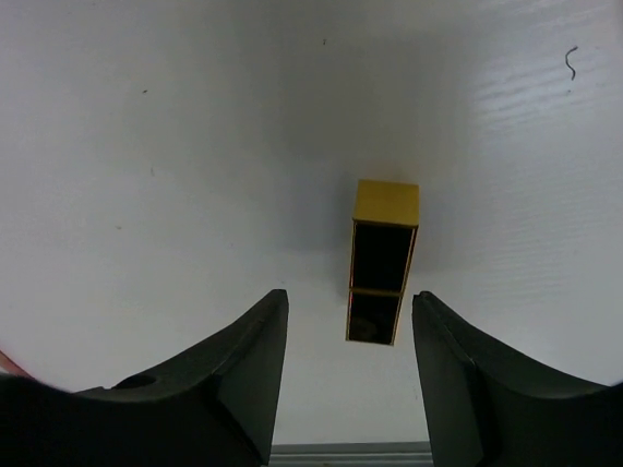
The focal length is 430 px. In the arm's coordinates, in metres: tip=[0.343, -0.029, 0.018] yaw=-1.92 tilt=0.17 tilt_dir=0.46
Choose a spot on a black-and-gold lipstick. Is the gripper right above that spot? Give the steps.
Black-and-gold lipstick: pixel (382, 262)
Spot straight below the gripper: (354, 264)
Gap right in the image ≈ 0.011 m
Gap up in the image ≈ 0.002 m
Image right, in the arm's axes = (cos(yaw), sin(yaw)) = (cos(-1.92), sin(-1.92)) = (-0.342, -0.940)
Image up, in the arm's axes = (-sin(yaw), cos(yaw)) = (0.940, -0.342)
Move = gap right × image right + gap up × image up = 0.011 × (-0.342, -0.940) + 0.002 × (0.940, -0.342) = (-0.002, -0.011) m
New position = tip + move = (0.343, -0.029) + (-0.002, -0.011) = (0.341, -0.040) m
Distance to move = √((-0.002)² + (-0.011)²) = 0.011 m
Lined up (within 0.02 m)? 0.011 < 0.02, so yes
